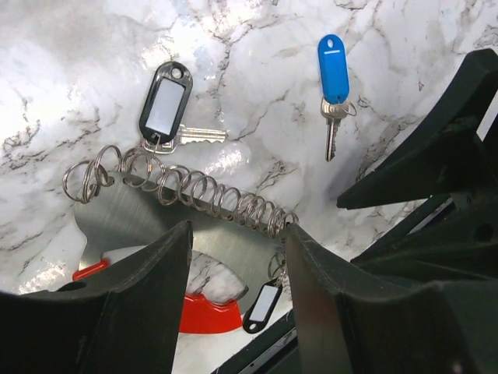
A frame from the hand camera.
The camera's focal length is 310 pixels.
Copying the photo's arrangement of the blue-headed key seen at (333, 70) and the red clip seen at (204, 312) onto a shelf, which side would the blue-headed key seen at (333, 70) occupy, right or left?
right
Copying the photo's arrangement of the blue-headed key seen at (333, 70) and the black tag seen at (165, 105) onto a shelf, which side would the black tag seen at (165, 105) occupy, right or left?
left
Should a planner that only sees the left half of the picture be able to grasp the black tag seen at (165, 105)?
yes
